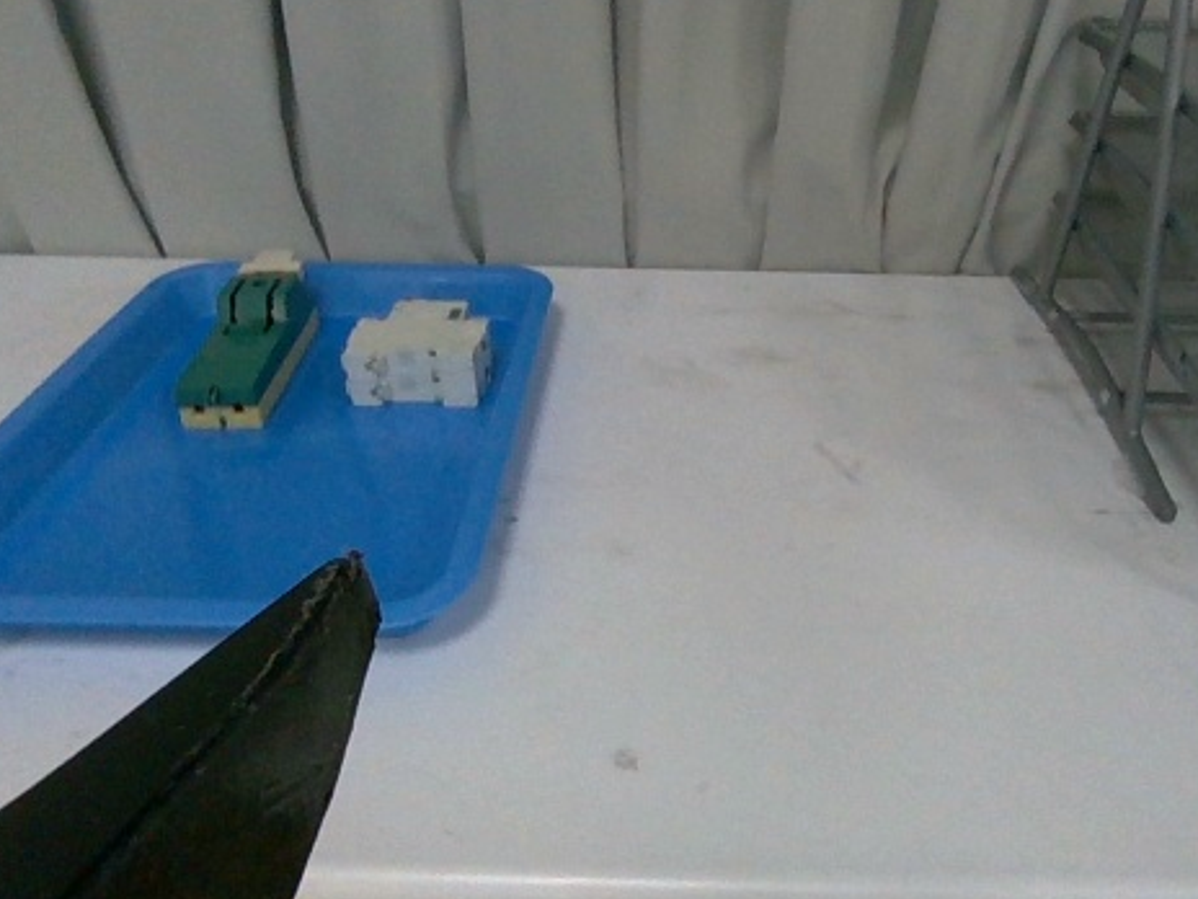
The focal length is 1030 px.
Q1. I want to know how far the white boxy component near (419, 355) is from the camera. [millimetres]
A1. Roughly 589 mm.

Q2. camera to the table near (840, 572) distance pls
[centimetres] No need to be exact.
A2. It's roughly 48 cm from the lens.

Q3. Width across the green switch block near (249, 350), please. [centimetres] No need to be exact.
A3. Approximately 5 cm.

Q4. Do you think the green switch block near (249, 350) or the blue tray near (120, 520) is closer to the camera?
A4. Pretty sure it's the blue tray.

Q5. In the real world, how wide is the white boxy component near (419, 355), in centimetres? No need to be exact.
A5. 8 cm

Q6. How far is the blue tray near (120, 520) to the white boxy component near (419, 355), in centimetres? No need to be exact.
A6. About 17 cm apart.

